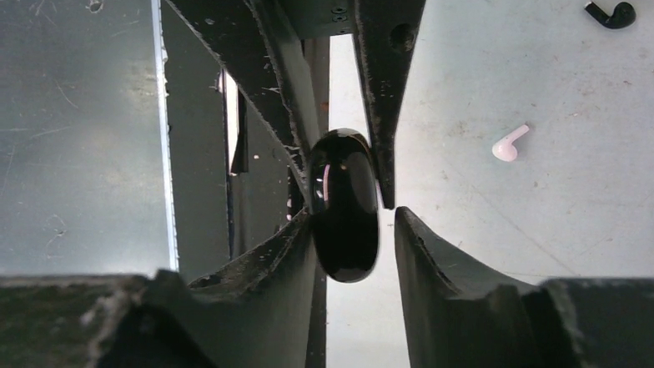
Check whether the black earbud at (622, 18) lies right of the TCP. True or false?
true
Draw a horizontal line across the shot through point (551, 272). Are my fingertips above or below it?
above
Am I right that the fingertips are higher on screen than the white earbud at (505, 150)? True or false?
false
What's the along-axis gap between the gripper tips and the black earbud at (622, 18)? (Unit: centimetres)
roughly 14.7 centimetres
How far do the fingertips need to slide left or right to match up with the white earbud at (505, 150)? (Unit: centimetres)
right by 11.1 centimetres
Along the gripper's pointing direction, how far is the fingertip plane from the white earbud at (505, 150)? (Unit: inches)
roughly 3.9 inches
